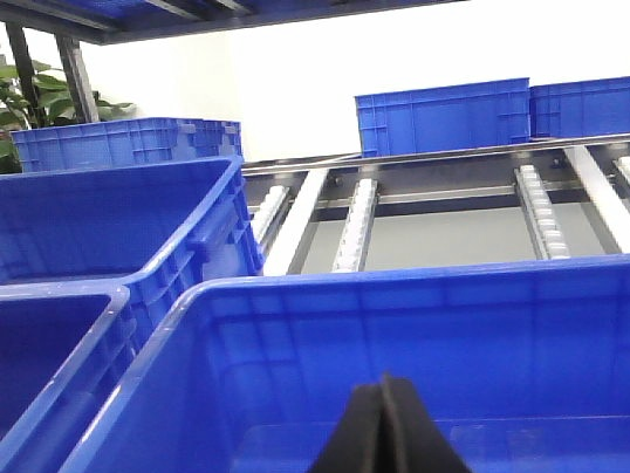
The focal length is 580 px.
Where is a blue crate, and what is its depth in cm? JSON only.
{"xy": [470, 116], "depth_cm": 145.5}
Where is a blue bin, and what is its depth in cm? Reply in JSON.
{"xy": [66, 336], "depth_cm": 52.1}
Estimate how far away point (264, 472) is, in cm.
50.9
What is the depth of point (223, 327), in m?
0.498
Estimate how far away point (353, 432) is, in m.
0.092
